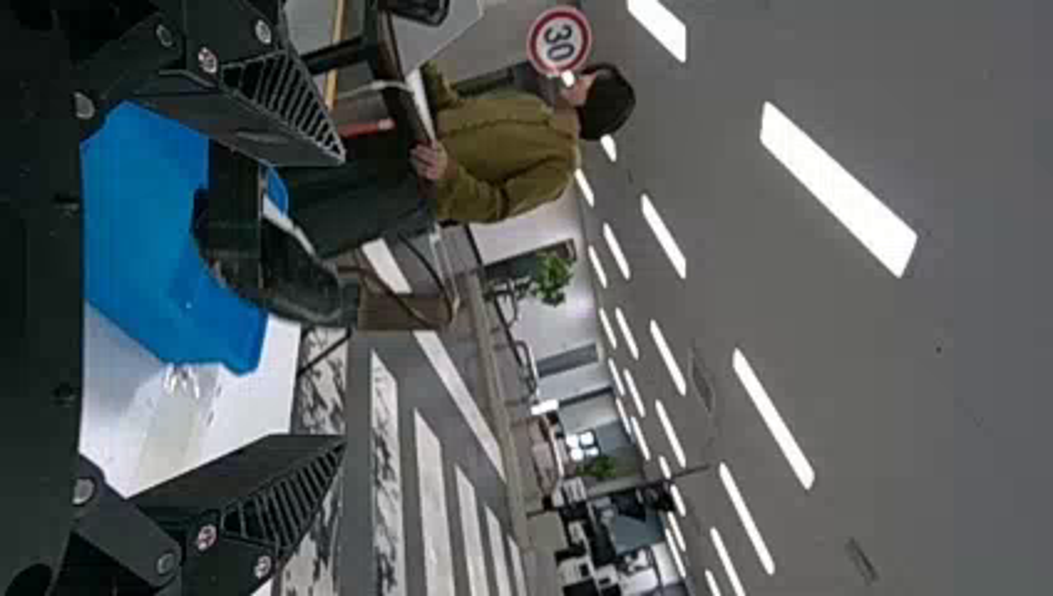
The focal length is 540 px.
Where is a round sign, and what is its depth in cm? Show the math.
Position in the image: (560, 31)
Edge pixels: (530, 40), (592, 40)
Apparent span = 592 - 530 = 62 px
Actual span ≈ 45.1 cm
Distance from the camera = focal length * actual span / apparent span = 540 * 45.1 / 62 = 392.8 cm
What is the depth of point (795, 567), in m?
5.028
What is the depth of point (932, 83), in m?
2.018
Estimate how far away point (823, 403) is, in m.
3.581
